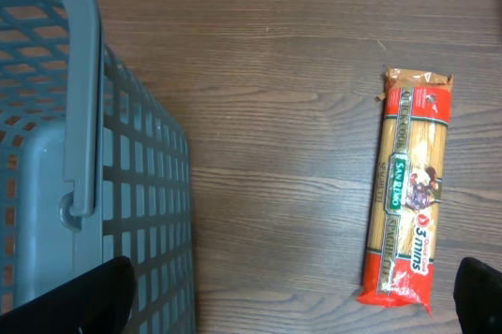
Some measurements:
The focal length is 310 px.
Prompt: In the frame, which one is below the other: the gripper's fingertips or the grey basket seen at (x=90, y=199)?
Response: The gripper's fingertips appear below the grey basket seen at (x=90, y=199) in the frame.

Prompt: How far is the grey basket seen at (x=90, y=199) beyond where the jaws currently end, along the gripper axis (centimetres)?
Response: Approx. 6.9 cm.

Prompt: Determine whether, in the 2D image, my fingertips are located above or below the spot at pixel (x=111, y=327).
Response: In the 2D image, the fingertips are above the spot at pixel (x=111, y=327).

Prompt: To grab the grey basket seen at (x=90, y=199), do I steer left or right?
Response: Should be left.

